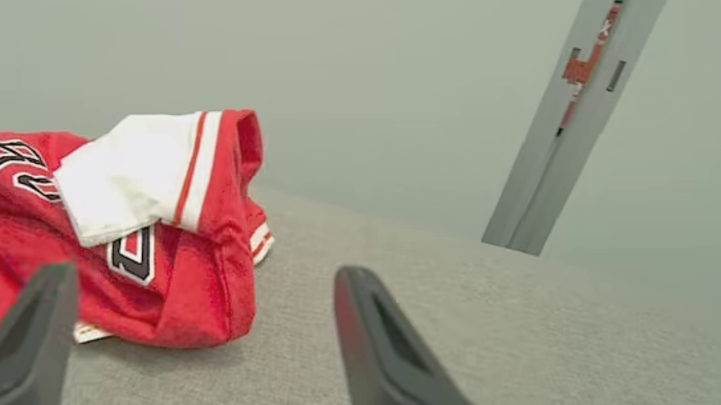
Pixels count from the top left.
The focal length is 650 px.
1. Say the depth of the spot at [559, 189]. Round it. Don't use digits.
thirty-four inches
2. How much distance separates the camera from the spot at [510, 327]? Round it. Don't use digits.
sixteen inches
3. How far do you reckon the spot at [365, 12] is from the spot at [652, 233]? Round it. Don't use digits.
seventeen inches
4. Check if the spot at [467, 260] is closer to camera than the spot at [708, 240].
yes
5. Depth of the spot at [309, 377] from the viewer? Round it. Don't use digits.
twelve inches
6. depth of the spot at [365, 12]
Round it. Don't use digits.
thirty-one inches
